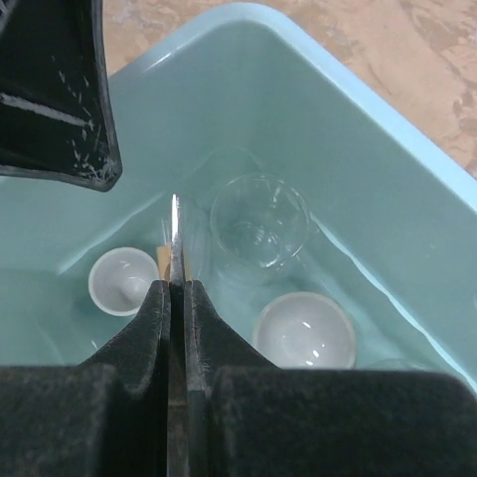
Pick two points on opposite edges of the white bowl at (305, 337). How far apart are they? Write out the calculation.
Real size ≈ 6.2 cm
Edge pixels: (254, 330), (353, 330)
Apparent size = 353 − 254 = 99 px
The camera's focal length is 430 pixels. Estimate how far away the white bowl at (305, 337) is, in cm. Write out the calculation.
Depth = focal length × real size / apparent size = 430 × 6.2 / 99 = 26.9 cm
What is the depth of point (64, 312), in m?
0.29
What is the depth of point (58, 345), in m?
0.27
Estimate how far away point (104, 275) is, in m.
0.28
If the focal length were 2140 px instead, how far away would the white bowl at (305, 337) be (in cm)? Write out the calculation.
Depth = focal length × real size / apparent size = 2140 × 6.2 / 99 = 134.0 cm
